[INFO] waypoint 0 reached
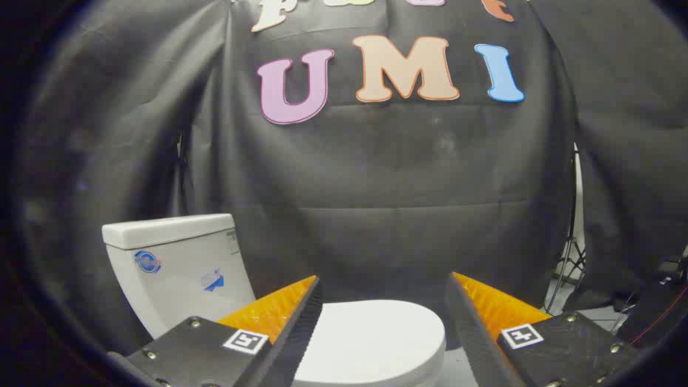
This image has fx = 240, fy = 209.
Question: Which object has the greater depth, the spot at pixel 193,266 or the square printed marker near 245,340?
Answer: The spot at pixel 193,266.

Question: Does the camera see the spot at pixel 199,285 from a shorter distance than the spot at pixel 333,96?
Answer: Yes.

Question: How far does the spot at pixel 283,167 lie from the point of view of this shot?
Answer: 0.850 m.

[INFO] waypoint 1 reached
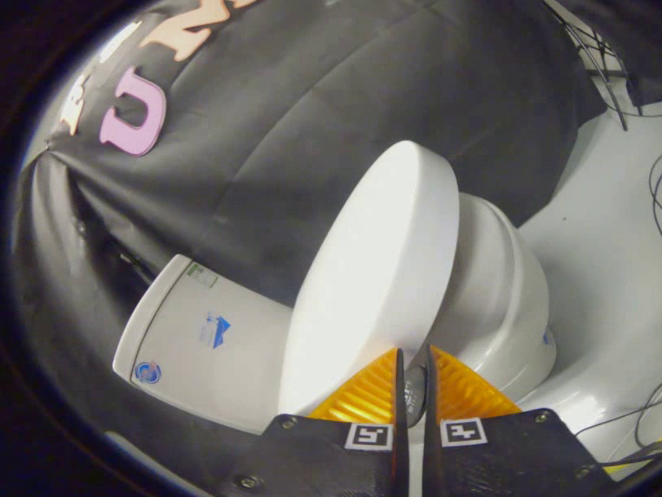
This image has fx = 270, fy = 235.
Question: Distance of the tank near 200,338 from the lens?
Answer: 0.423 m.

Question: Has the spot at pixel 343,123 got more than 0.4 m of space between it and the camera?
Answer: Yes.

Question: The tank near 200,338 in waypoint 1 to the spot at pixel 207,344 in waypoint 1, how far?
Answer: 0.019 m.

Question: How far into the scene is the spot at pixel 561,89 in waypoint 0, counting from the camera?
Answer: 0.647 m.

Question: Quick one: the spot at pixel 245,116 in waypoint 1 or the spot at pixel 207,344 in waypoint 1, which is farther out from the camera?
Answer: The spot at pixel 245,116 in waypoint 1.

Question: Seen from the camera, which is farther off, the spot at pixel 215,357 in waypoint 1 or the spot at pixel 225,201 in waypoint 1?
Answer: The spot at pixel 225,201 in waypoint 1.

